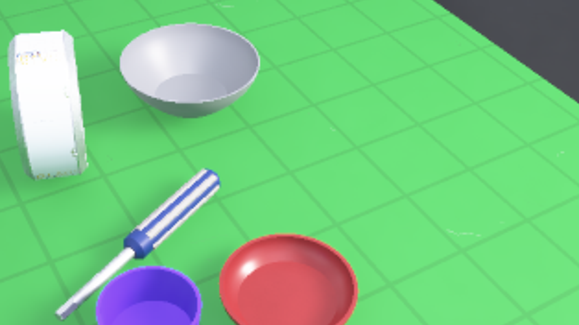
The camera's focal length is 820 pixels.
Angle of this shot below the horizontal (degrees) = 41°
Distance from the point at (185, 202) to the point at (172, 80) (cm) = 13.1 cm
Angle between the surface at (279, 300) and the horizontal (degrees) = 0°
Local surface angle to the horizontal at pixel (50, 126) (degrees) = 69°
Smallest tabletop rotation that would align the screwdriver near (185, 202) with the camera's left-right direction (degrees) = 57°
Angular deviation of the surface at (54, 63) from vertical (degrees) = 69°
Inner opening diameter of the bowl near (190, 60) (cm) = 8.9 cm
